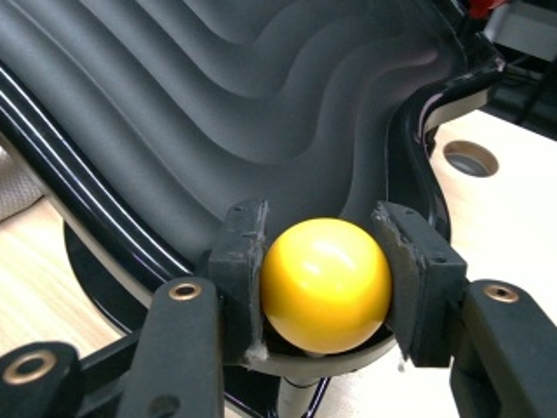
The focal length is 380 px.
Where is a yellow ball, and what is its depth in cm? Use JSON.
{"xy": [326, 284], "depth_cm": 8.0}
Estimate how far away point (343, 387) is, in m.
0.20
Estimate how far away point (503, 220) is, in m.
0.29
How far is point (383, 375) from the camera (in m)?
0.21
